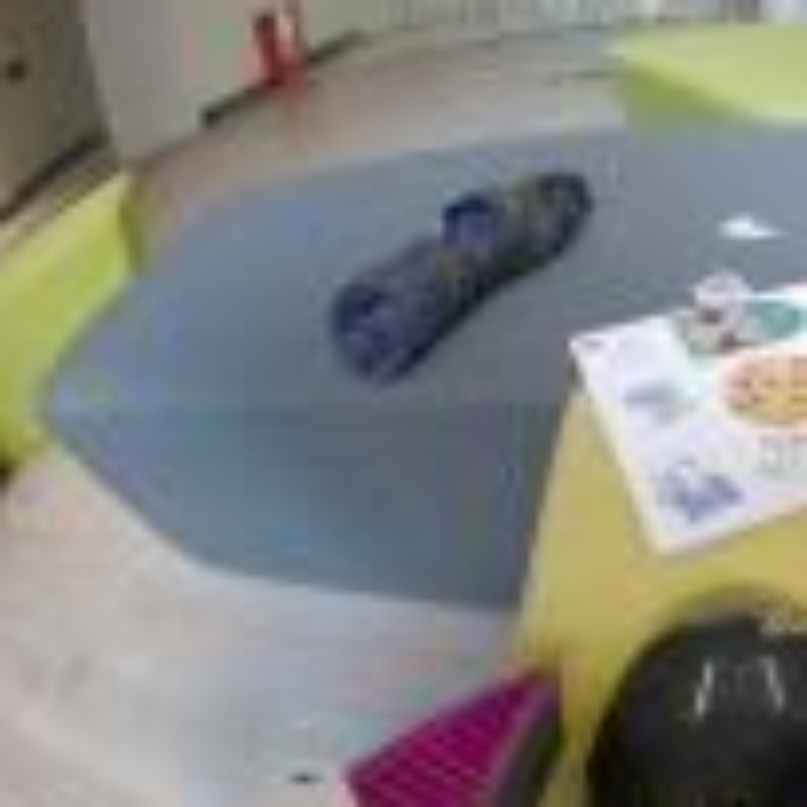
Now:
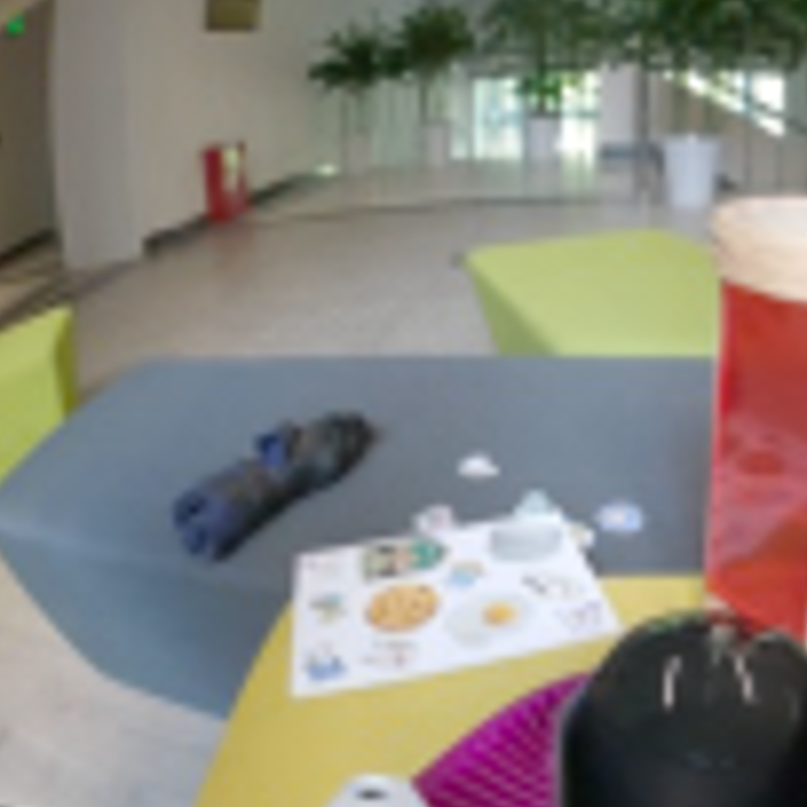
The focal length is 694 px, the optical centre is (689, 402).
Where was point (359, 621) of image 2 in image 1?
[724, 413]
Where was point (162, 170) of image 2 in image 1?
[212, 43]
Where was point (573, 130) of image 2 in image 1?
out of view
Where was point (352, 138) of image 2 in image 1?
out of view
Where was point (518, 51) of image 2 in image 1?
out of view
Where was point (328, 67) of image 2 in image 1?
out of view
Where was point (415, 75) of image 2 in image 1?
out of view
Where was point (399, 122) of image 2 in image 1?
out of view
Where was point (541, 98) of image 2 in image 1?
out of view
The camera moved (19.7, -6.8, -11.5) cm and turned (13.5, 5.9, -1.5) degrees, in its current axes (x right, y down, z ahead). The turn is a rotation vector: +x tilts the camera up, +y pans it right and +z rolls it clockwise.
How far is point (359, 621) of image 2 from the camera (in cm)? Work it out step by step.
Match in image 1: (724, 413)
Lens distortion: too large to triangulate
Depth: about 39.5 cm
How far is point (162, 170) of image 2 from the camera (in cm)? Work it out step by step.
Match in image 1: (212, 43)
Lens distortion: too large to triangulate
Depth: about 348.8 cm
